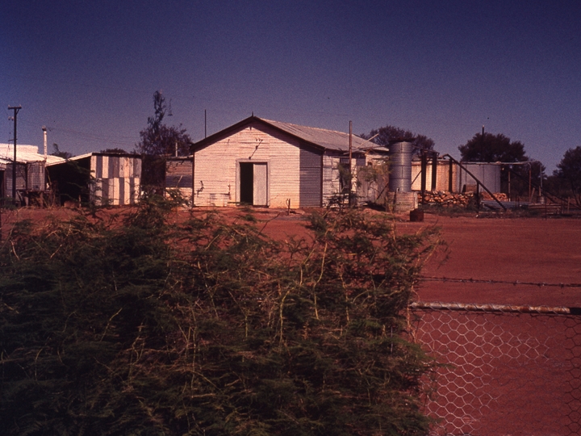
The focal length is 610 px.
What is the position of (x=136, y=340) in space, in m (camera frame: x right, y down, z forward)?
(-0.75, 0.60, 3.01)

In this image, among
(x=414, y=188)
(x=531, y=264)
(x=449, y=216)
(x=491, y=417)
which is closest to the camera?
(x=491, y=417)

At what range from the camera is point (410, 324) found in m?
3.22

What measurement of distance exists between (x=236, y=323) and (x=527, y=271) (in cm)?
999

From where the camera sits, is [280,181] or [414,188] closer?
[280,181]

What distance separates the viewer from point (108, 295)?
309 cm

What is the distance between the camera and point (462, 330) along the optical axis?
22.0ft

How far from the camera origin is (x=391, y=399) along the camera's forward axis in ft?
9.68

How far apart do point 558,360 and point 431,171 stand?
3769 centimetres

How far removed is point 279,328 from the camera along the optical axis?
295 cm

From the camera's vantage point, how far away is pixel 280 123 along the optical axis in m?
33.8

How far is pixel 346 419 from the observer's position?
279 cm

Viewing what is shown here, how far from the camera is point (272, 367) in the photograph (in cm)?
284

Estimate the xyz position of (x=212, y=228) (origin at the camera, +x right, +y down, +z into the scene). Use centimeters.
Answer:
(-44, 6, 344)

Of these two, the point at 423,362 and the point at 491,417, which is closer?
the point at 423,362

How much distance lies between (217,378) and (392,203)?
1.49 m

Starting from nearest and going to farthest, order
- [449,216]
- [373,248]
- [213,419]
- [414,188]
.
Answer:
1. [213,419]
2. [373,248]
3. [449,216]
4. [414,188]

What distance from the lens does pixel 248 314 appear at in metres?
3.04

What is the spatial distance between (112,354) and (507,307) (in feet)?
7.22

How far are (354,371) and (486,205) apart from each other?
1263 inches

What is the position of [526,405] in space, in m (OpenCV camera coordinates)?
(1.90, 1.51, 4.89)

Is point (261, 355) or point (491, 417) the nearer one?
point (261, 355)

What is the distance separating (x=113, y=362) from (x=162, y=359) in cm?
23
